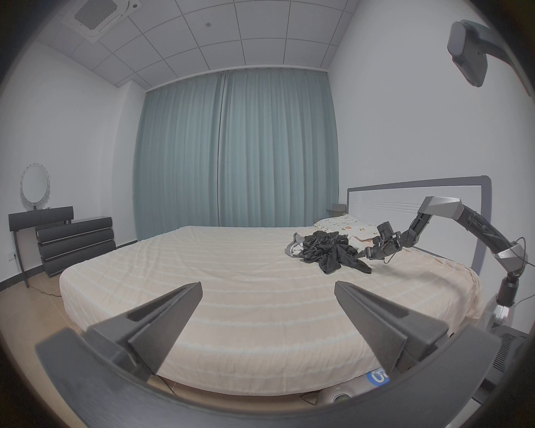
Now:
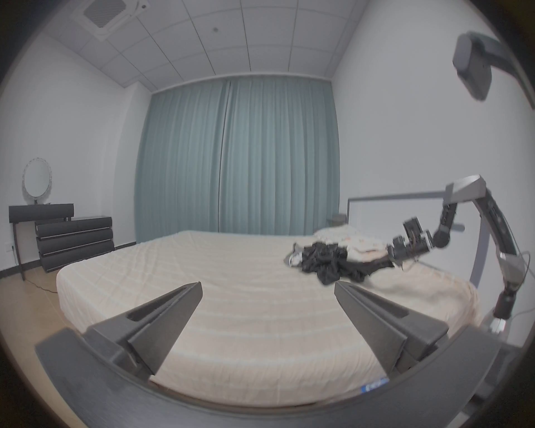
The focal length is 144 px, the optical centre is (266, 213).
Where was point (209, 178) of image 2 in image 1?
[207, 173]
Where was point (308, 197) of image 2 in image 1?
[307, 188]
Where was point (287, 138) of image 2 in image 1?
[284, 130]
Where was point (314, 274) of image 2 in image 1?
[316, 263]
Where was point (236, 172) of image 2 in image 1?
[235, 165]
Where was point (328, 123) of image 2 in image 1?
[325, 113]
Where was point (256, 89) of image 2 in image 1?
[251, 82]
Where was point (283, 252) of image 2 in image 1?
[284, 242]
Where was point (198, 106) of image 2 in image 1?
[193, 101]
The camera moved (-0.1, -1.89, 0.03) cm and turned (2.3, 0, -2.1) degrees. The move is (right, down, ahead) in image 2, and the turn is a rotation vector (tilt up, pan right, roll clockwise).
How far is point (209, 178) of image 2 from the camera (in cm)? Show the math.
Same point in image 1: (207, 173)
Lens distortion: small
Without the rotation = (207, 173) rotated by (-2.3, 0, 2.1) degrees = (209, 177)
Shift in y = 177 − 178 = -1 px, too small to triangulate
Depth ≈ 195.1 cm
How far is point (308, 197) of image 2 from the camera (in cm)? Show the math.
Same point in image 1: (307, 188)
Lens distortion: small
Without the rotation = (307, 188) rotated by (-2.3, 0, 2.1) degrees = (308, 195)
Shift in y = 195 − 197 = -2 px, too small to triangulate
Depth ≈ 195.4 cm
